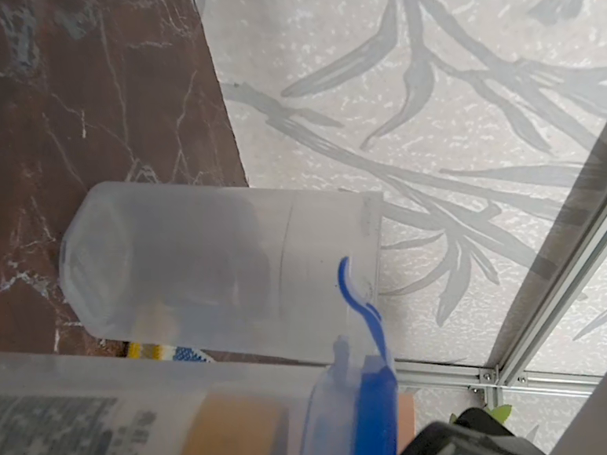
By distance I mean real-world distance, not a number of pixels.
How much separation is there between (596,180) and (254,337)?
451mm

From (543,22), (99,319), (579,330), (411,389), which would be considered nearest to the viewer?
(99,319)

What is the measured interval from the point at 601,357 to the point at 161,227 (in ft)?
2.89

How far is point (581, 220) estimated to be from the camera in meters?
0.59

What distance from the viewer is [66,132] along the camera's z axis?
25.4 centimetres

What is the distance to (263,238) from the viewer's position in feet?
0.77

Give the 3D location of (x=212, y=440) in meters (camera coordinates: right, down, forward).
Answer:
(-0.018, 0.042, 0.110)

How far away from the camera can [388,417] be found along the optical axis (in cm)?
10.6

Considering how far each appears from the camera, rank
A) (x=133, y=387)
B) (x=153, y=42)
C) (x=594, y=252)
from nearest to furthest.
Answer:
1. (x=133, y=387)
2. (x=153, y=42)
3. (x=594, y=252)

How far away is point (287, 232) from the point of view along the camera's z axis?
234mm

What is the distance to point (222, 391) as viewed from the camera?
122 millimetres

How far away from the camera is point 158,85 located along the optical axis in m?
0.34

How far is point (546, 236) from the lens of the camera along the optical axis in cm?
61.7

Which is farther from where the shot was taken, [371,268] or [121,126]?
[121,126]

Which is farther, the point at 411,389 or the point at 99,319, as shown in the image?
the point at 411,389

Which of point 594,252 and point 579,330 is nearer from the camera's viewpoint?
point 594,252

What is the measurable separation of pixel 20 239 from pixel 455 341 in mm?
787

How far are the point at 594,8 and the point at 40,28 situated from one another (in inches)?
14.49

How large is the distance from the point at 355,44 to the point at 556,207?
0.979 feet

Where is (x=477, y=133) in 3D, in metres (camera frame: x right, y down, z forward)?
(0.173, -0.084, 0.506)

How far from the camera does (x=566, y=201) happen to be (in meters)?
0.56

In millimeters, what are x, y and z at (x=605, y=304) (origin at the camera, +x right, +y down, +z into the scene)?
(449, 108, 717)

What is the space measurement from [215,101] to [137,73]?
0.417 feet
